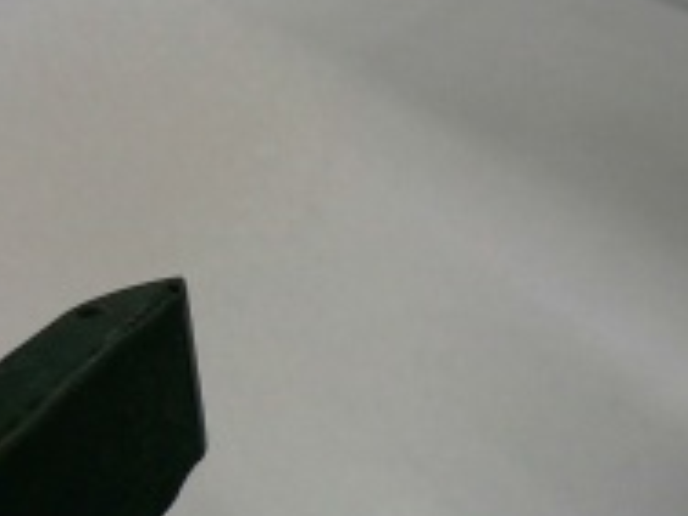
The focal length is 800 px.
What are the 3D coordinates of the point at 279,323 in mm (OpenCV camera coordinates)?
(-14, 15, 193)

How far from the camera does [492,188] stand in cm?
19.6

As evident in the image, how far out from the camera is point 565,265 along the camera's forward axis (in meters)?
0.175

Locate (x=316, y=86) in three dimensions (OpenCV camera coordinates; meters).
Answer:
(-0.007, -0.051, 0.242)

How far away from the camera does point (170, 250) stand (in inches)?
8.69

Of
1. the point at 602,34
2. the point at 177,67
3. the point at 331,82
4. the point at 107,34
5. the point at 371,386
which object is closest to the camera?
the point at 371,386

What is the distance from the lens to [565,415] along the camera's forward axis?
0.155m

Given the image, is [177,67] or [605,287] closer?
[605,287]

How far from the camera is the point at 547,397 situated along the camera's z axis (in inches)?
6.24

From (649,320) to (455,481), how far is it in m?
0.052

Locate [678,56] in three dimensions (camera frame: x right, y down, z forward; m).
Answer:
(0.089, -0.054, 0.201)

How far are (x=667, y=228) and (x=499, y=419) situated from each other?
0.192 feet

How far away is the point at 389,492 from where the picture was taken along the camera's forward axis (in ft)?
0.523

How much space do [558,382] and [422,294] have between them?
0.040 meters

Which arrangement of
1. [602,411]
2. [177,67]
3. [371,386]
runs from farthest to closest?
[177,67], [371,386], [602,411]

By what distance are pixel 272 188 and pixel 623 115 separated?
9.5cm

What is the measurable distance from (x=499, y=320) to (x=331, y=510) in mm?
53

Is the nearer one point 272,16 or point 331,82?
point 331,82

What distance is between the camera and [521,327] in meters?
0.170

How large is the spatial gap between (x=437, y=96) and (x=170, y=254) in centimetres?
8.3

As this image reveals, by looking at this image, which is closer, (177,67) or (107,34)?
(177,67)

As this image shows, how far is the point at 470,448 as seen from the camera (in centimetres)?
15.8

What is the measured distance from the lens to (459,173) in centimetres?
20.2
